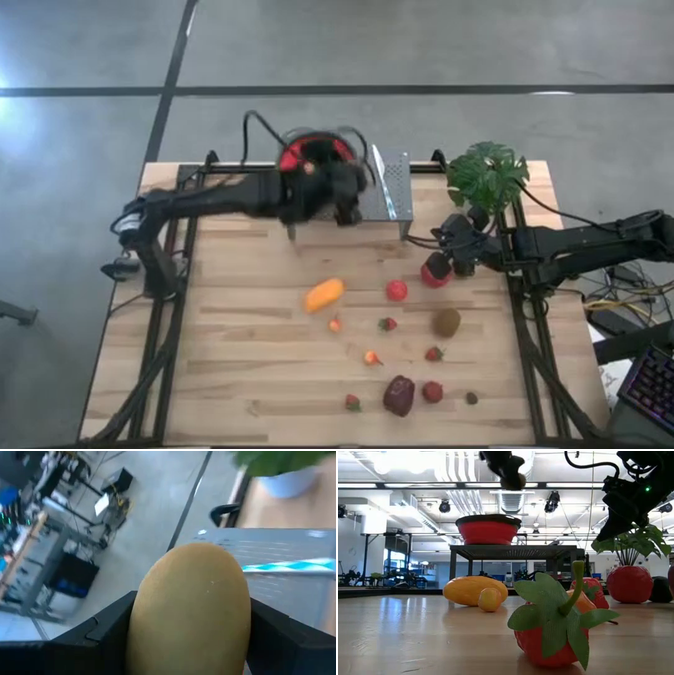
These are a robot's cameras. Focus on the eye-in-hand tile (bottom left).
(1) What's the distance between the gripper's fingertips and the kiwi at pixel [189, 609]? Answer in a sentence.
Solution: The straight-line distance between the gripper tips and the kiwi at pixel [189, 609] is 1.5 in.
